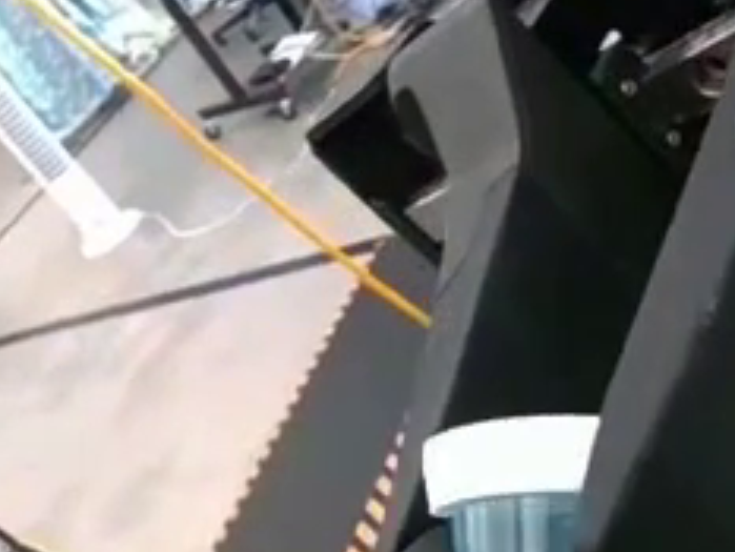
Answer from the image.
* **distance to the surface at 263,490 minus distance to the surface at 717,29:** 2.40 m.
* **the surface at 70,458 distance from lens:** 3.31 m.
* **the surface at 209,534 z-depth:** 2.54 m.
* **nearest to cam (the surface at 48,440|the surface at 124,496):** The surface at 124,496.
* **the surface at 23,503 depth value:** 3.26 m.
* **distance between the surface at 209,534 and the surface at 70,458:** 0.95 m.
